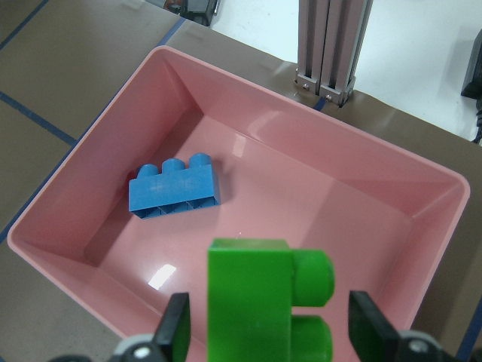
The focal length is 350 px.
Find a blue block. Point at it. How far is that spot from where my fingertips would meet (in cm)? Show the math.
Where the fingertips would meet: pixel (268, 308), depth: about 16.0 cm
Blue block: pixel (181, 188), depth: about 36.9 cm
Forward = object depth - fingertip depth = 36.9 - 16.0 = 20.9 cm
Right of the fingertips: about -7.6 cm
Down from the fingertips: about -5.1 cm
Total distance = sqrt(forward^2 + right^2 + down^2) = sqrt(20.9^2 + (-7.6)^2 + (-5.1)^2) = 22.8 cm
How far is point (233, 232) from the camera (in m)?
0.380
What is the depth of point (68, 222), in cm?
35.6
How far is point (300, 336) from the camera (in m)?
0.159
